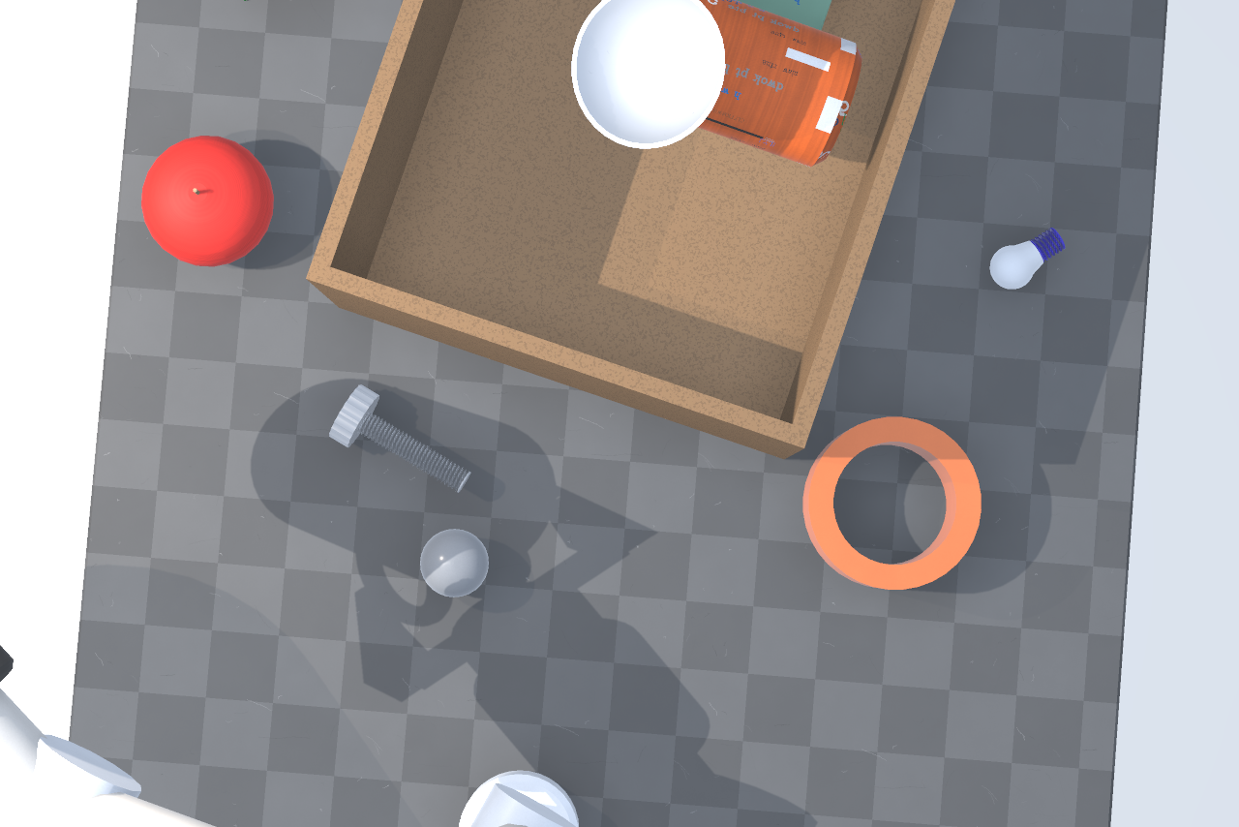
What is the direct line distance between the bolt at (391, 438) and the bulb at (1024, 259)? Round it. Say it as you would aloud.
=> forty-one centimetres
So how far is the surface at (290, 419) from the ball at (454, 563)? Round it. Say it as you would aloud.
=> fifteen centimetres
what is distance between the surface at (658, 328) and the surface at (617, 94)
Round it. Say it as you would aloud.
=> eighteen centimetres
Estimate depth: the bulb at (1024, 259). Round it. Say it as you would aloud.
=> one hundred fifty-seven centimetres
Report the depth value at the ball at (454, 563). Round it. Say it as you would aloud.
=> one hundred fifty-four centimetres
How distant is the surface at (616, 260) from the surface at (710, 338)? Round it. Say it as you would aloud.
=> eight centimetres
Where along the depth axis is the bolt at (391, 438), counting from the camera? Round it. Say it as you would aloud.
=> one hundred fifty-six centimetres
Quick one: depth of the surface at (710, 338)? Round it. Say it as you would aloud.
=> one hundred fifty-nine centimetres
